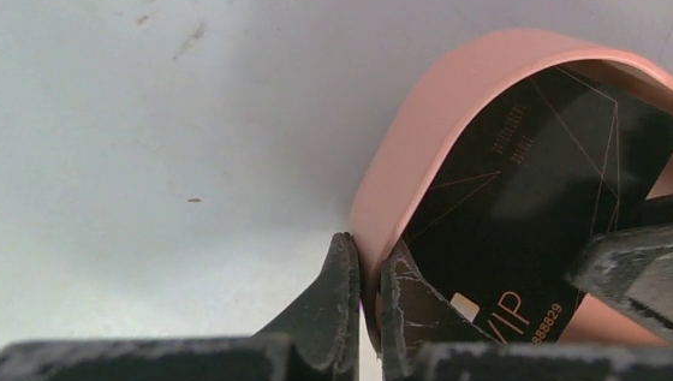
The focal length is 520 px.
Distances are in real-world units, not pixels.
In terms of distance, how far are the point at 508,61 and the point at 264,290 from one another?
0.095 meters

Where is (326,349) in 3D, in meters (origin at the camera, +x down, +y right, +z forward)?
(0.022, -0.001, 0.073)

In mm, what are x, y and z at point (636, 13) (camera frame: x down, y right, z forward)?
(-71, 120, 195)

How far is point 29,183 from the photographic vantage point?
128 mm

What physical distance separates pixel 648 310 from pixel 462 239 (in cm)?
4.7

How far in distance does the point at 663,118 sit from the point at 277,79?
0.338ft

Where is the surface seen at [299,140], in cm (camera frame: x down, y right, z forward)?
(-1.5, -1.0, 15.2)

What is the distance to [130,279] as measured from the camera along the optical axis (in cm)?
14.1

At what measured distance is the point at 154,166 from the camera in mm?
138

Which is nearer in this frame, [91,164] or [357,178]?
[91,164]

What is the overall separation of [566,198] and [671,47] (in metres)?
0.130

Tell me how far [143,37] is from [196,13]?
0.047 feet

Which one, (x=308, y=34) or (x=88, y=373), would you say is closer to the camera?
(x=88, y=373)

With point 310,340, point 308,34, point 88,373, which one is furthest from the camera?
point 308,34

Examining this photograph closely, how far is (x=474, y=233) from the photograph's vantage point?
134 mm

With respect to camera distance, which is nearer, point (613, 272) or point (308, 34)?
point (613, 272)

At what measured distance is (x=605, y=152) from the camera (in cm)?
12.7

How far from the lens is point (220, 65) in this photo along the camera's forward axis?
13.9cm

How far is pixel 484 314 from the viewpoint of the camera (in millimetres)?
135

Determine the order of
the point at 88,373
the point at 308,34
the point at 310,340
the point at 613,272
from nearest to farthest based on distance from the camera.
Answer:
the point at 88,373 < the point at 310,340 < the point at 613,272 < the point at 308,34

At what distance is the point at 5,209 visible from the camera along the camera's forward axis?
0.127m

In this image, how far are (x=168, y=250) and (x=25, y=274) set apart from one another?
33mm

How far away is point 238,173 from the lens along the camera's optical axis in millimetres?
147
